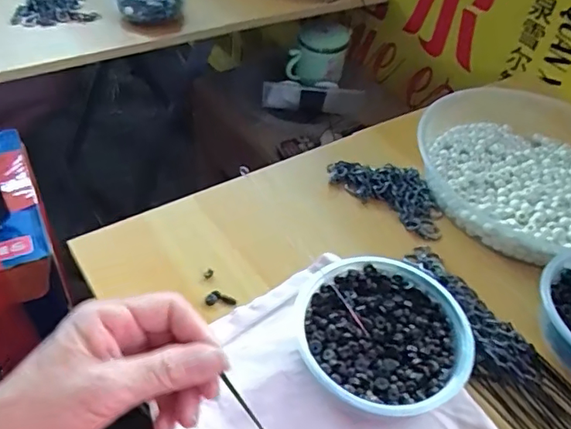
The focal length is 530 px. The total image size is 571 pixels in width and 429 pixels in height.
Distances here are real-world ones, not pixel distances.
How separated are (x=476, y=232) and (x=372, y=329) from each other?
16.3cm

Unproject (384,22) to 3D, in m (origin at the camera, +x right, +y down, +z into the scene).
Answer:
(0.159, -0.307, 0.847)

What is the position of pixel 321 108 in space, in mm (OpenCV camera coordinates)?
(55, -160, 803)

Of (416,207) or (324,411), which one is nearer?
(324,411)

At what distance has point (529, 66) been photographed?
67.1 cm

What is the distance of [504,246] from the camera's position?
0.44 m

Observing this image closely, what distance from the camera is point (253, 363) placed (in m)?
0.35

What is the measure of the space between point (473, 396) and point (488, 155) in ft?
0.86

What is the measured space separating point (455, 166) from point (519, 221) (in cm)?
9.0

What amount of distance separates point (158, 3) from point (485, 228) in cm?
47.1

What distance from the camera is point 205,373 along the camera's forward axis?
28.0 centimetres

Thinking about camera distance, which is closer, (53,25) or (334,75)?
(53,25)

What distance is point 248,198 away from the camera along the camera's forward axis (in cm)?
48.6

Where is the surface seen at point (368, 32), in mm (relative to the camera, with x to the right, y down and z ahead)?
(138, -303, 882)

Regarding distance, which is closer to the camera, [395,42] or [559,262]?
[559,262]

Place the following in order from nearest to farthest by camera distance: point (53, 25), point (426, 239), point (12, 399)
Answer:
point (12, 399), point (426, 239), point (53, 25)

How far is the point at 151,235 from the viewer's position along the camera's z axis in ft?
1.49

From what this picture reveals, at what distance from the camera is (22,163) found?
568 millimetres

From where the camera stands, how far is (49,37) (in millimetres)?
678

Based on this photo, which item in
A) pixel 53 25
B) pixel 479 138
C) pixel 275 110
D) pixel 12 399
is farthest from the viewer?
pixel 275 110

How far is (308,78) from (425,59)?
0.18 m

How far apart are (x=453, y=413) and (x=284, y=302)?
0.14 metres

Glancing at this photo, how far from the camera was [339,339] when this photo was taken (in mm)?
330
